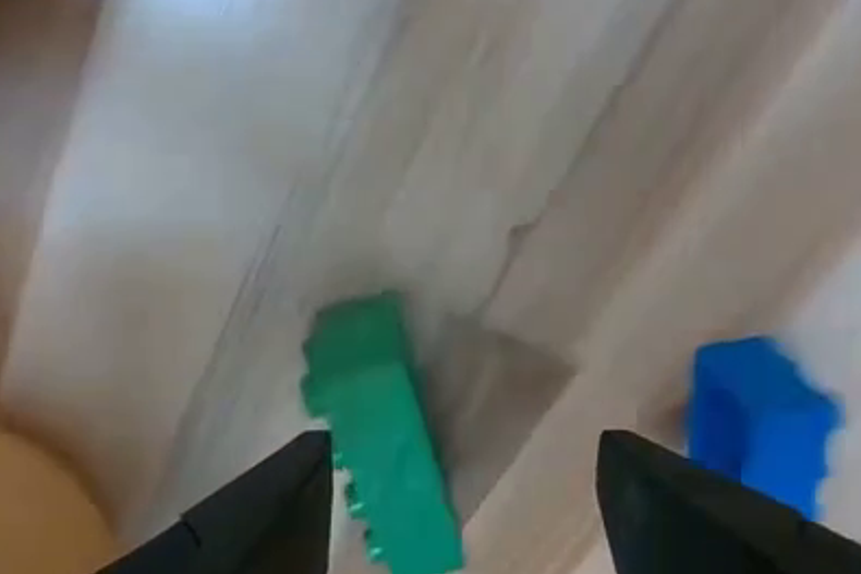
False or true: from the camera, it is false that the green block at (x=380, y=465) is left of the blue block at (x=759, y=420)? false
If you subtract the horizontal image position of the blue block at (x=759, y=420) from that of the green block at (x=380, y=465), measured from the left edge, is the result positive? no
